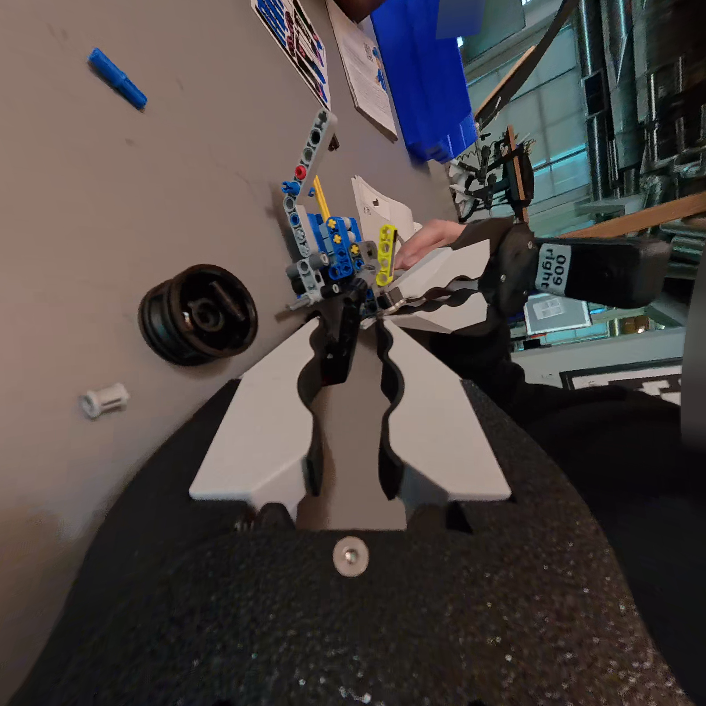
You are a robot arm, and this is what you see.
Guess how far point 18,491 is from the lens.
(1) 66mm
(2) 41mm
1
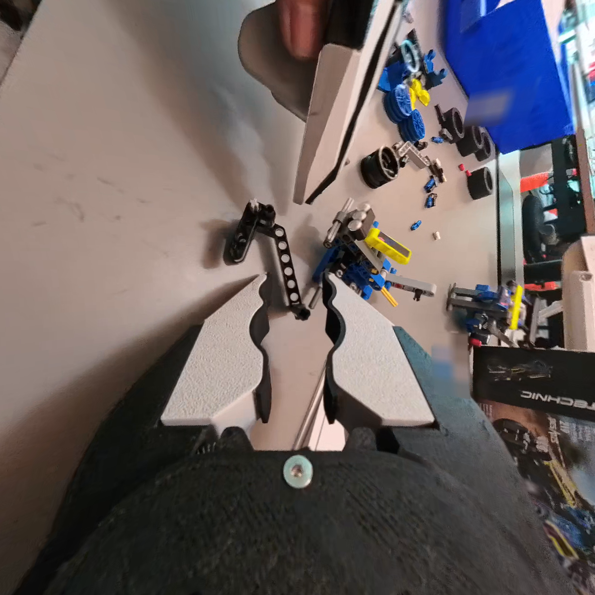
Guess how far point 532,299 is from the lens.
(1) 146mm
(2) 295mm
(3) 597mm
2
